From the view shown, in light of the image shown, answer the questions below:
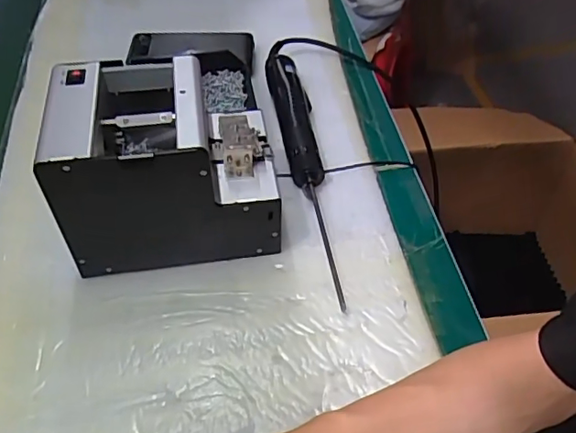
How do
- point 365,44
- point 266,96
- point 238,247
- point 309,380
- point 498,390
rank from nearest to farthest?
point 498,390
point 309,380
point 238,247
point 266,96
point 365,44

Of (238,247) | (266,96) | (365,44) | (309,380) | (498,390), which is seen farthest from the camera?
(365,44)

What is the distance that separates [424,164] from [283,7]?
16.84 inches

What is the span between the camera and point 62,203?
1.402ft

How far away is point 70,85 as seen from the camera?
0.46 m

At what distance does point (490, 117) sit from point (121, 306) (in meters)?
0.94

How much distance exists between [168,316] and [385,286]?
0.19m

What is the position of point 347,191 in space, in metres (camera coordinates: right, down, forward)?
(0.063, -0.026, 0.577)

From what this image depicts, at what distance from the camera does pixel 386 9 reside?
1261mm

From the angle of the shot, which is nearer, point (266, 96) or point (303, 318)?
point (303, 318)

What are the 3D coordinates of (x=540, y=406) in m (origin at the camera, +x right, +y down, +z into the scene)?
(0.174, 0.131, 0.373)

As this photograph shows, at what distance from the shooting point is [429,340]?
45.7 cm

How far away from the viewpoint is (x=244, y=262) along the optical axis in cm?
51.4

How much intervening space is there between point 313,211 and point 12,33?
113.5cm

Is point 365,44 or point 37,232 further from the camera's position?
point 365,44

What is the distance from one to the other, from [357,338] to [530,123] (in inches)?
34.29

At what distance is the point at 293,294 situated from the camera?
1.605 feet

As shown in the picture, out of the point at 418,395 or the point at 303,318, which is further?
the point at 303,318

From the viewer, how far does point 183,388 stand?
432mm

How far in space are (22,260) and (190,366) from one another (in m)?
0.19

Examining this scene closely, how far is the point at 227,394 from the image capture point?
1.403 feet

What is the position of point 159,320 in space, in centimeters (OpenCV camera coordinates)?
(-10.9, 8.8, 47.2)

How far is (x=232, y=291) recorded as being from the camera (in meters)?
0.49
